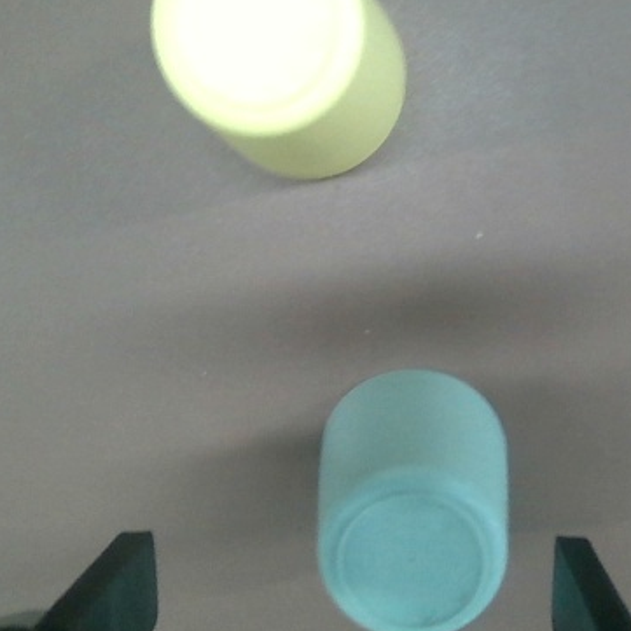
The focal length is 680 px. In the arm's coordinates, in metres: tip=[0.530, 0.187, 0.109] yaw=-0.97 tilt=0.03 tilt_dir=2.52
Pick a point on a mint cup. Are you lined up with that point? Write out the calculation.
Mint cup: at (411, 523)
Where the gripper would land: (370, 499)
Error right in the picture ≈ 0.012 m
Error up in the picture ≈ -0.008 m
Picture right, in the arm's axes = (cos(yaw), sin(yaw)) = (cos(-0.97), sin(-0.97)) = (0.565, -0.825)
Picture up, in the arm's axes = (-sin(yaw), cos(yaw)) = (0.825, 0.565)
Move = error right × picture right + error up × picture up = 0.012 × (0.565, -0.825) + (-0.008) × (0.825, 0.565) = (0.000, -0.014) m
New position = tip + move = (0.530, 0.187) + (0.000, -0.014) = (0.530, 0.173) m
Length of the move = √(0.000² + (-0.014)²) = 0.014 m
Lined up (within 0.02 m)? 0.014 < 0.02, so yes
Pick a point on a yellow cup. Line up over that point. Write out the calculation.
Yellow cup: at (275, 46)
Where the gripper would land: (370, 499)
Error right in the picture ≈ -0.023 m
Error up in the picture ≈ 0.125 m
Picture right, in the arm's axes = (cos(yaw), sin(yaw)) = (cos(-0.97), sin(-0.97)) = (0.565, -0.825)
Picture up, in the arm's axes = (-sin(yaw), cos(yaw)) = (0.825, 0.565)
Move = error right × picture right + error up × picture up = -0.023 × (0.565, -0.825) + 0.125 × (0.825, 0.565) = (0.090, 0.090) m
New position = tip + move = (0.530, 0.187) + (0.090, 0.090) = (0.620, 0.277) m
Length of the move = √(0.090² + 0.090²) = 0.127 m
Lined up before moving (within 0.02 m)? 0.127 ≥ 0.02, so no
